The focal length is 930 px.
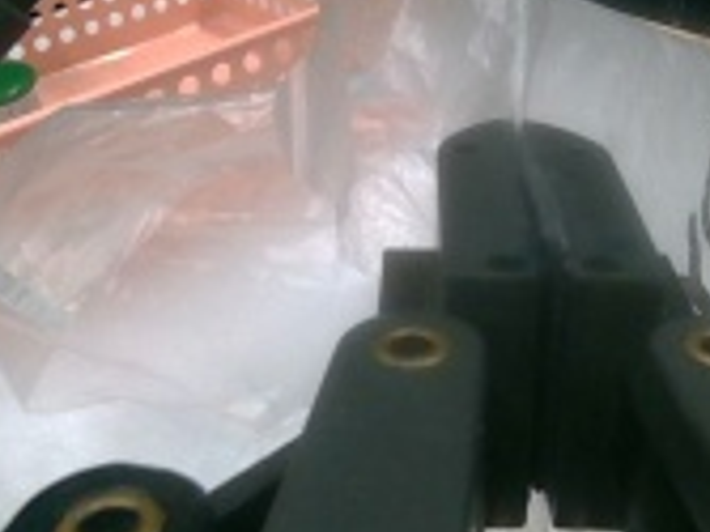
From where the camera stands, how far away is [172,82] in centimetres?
35.1

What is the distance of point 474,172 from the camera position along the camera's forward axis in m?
0.108

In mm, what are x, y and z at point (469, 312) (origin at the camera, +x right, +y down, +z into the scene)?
(10, 4, 83)

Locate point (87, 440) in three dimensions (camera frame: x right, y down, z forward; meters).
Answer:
(-0.085, 0.055, 0.312)

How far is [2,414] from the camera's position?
12.82 inches

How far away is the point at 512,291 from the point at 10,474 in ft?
0.852

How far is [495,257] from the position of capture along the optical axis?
85mm

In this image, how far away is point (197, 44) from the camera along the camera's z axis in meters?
0.549

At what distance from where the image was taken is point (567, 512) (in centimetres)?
8.5

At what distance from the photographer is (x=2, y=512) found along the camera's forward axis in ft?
0.960

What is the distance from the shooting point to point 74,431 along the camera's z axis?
1.033 ft

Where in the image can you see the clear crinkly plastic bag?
(180, 240)
